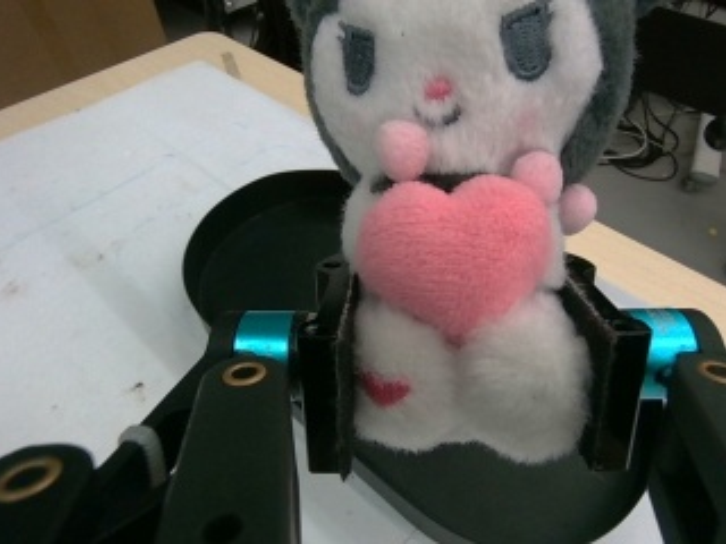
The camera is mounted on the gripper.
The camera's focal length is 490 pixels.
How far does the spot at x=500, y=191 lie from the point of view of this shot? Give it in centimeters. 7.3
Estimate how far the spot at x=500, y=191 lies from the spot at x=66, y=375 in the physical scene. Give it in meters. 0.297
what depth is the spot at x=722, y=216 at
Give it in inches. 49.2
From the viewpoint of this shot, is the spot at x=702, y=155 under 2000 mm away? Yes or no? yes
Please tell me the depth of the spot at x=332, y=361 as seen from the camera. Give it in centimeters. 7.4
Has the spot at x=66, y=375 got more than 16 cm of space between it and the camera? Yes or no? yes
